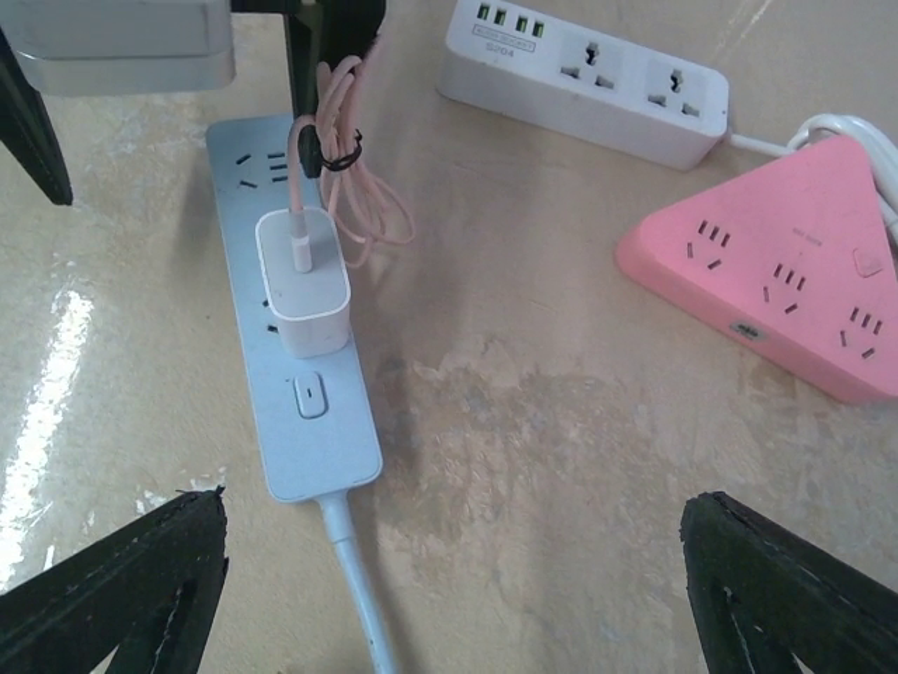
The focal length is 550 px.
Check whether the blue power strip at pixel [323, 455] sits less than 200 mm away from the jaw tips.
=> Yes.
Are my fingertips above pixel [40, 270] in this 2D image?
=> No.
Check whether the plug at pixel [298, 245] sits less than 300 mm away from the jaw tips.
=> Yes.
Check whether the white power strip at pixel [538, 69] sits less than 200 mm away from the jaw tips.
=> No.
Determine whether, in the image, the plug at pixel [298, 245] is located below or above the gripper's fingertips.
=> Above.
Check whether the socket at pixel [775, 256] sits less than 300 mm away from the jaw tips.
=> Yes.
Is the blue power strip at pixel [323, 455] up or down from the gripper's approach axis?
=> Down.
